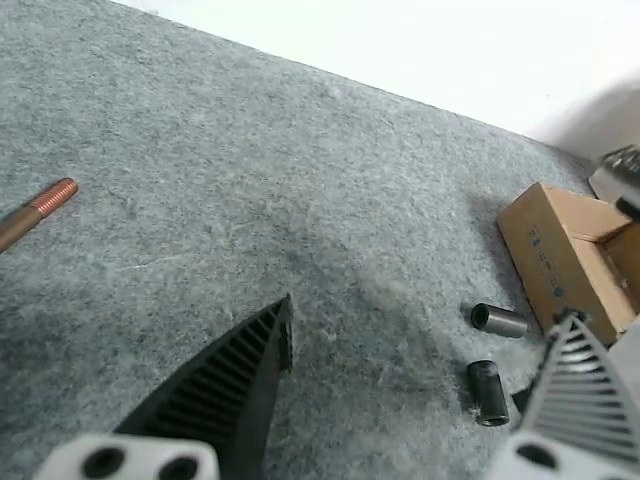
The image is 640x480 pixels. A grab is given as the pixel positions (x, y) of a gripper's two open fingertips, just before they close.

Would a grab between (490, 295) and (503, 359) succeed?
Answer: Yes

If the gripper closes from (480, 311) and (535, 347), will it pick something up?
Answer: No

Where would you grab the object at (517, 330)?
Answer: [[491, 303], [500, 350]]

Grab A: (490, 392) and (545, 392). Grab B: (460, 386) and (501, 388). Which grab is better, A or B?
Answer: B

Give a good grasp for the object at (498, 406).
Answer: [[451, 390], [512, 393]]

